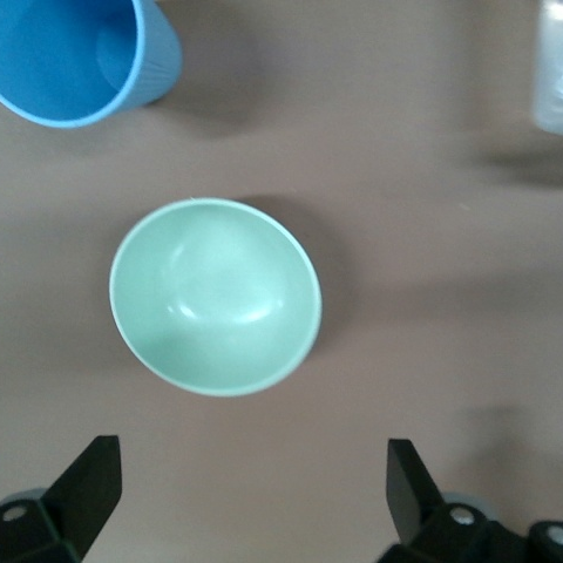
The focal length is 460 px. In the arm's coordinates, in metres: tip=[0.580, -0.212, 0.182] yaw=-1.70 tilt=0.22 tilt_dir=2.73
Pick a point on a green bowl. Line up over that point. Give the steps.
Green bowl: at (216, 298)
Where the gripper would land: (284, 287)
Offset right in the picture: about -0.053 m
Offset up in the picture: about -0.013 m
Picture right, in the arm's axes = (cos(yaw), sin(yaw)) = (cos(-1.70), sin(-1.70)) = (-0.129, -0.992)
Picture up, in the arm's axes = (-sin(yaw), cos(yaw)) = (0.992, -0.129)
Move = offset right * picture right + offset up * picture up = -0.053 * (-0.129, -0.992) + (-0.013) * (0.992, -0.129) = (-0.006, 0.054) m
New position = tip + move = (0.580, -0.212) + (-0.006, 0.054) = (0.574, -0.158) m
Distance to move = sqrt((-0.006)^2 + 0.054^2) = 0.054 m
Lined up already (within 0.02 m)? 0.054 >= 0.02, so no
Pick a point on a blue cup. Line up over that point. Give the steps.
Blue cup: at (67, 63)
Where the gripper would land: (284, 287)
Offset right in the picture: about -0.120 m
Offset up in the picture: about 0.146 m
Picture right, in the arm's axes = (cos(yaw), sin(yaw)) = (cos(-1.70), sin(-1.70)) = (-0.129, -0.992)
Picture up, in the arm's axes = (-sin(yaw), cos(yaw)) = (0.992, -0.129)
Move = offset right * picture right + offset up * picture up = -0.120 * (-0.129, -0.992) + 0.146 * (0.992, -0.129) = (0.160, 0.100) m
New position = tip + move = (0.580, -0.212) + (0.160, 0.100) = (0.740, -0.112) m
Distance to move = sqrt(0.160^2 + 0.100^2) = 0.189 m
Lined up already (within 0.02 m)? 0.189 >= 0.02, so no
